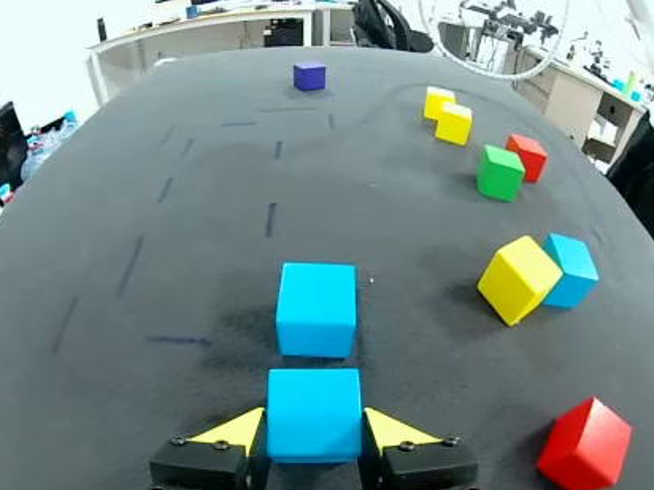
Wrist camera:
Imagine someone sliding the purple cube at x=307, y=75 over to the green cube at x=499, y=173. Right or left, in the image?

right

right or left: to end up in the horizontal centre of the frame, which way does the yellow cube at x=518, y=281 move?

left

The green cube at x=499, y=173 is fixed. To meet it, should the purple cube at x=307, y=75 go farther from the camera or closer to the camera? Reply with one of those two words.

closer

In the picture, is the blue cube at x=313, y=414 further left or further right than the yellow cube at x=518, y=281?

left

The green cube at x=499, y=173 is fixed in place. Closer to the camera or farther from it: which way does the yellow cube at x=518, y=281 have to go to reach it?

farther

